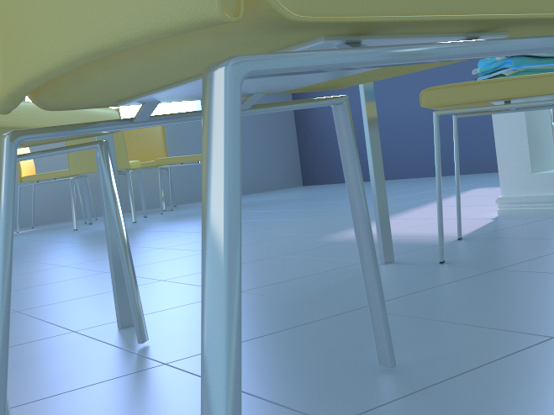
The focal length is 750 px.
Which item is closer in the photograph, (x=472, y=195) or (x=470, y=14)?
(x=470, y=14)

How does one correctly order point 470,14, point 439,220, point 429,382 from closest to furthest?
point 470,14, point 429,382, point 439,220

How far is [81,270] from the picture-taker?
2.38 meters

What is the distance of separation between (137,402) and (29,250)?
2705mm

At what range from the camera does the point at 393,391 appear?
0.81 metres

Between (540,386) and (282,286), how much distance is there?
853 mm

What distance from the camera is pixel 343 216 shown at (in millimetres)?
3133

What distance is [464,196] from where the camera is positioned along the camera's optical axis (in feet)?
11.1

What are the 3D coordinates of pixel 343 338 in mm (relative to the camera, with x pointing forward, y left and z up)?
(1068, -95, -187)

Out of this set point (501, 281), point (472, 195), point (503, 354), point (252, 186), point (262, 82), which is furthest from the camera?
point (252, 186)

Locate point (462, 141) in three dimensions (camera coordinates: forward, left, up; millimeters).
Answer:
(5361, -1355, 481)

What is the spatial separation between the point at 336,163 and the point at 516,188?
4.33 metres

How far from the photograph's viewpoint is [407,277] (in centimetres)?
149

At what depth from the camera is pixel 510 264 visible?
1.49 meters

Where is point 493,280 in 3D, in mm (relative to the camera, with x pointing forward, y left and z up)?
(1346, -394, -133)

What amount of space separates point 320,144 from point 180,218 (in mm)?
2596

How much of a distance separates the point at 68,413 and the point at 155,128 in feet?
17.1

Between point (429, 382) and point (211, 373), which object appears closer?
point (211, 373)

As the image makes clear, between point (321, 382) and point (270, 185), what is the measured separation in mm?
6057

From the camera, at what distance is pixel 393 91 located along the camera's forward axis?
5.89 metres

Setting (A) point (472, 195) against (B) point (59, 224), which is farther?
(B) point (59, 224)

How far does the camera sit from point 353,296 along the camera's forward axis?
1372 millimetres

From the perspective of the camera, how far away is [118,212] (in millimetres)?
1184
